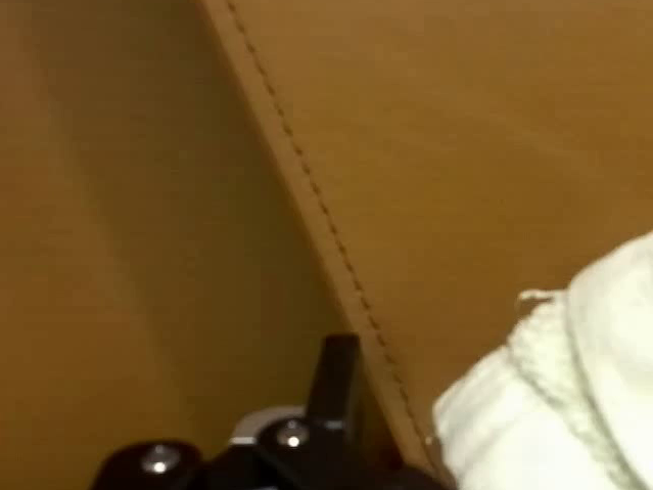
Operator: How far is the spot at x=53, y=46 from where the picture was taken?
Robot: 41.6 cm, roughly.
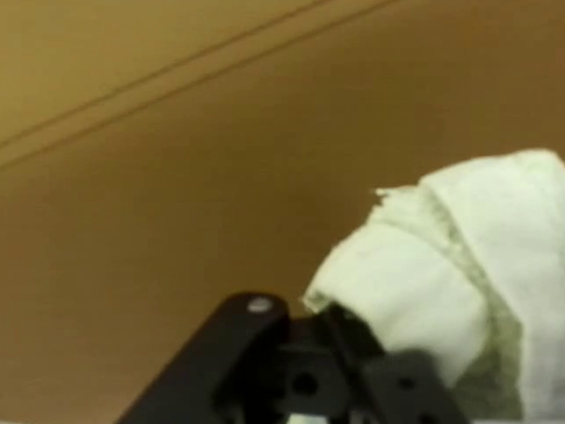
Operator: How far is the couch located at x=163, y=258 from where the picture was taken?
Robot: 25.6 cm, roughly.
